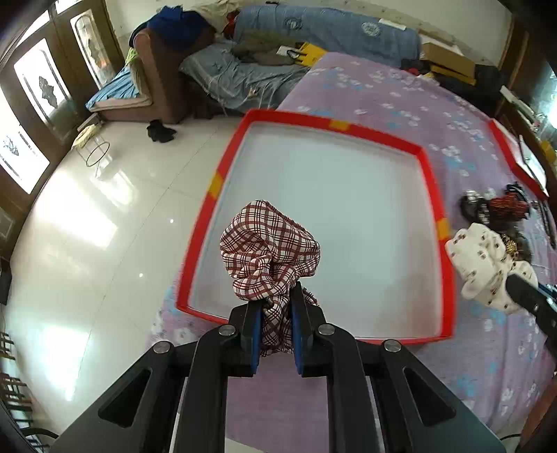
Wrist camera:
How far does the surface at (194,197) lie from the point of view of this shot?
around 118.6 cm
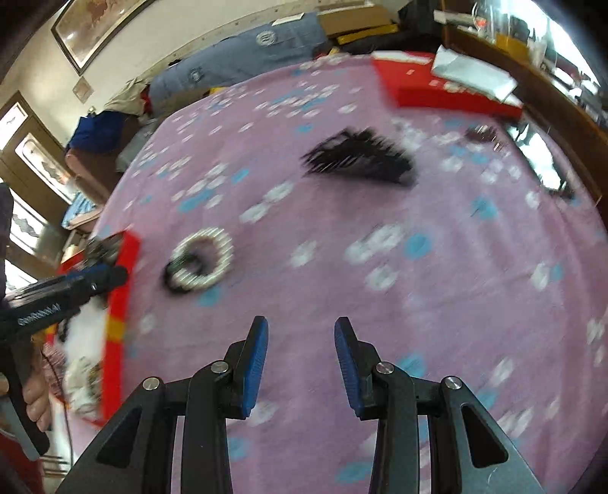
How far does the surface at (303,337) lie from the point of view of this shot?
around 16.6 cm
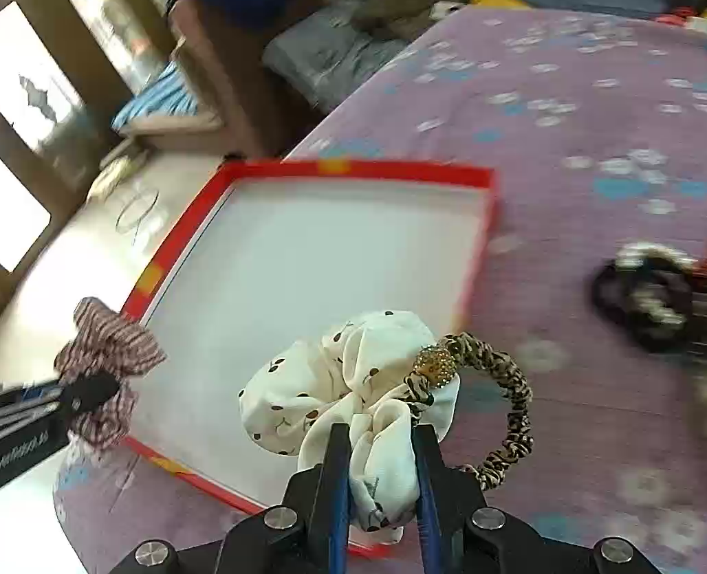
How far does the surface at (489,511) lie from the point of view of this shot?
around 7.3 cm
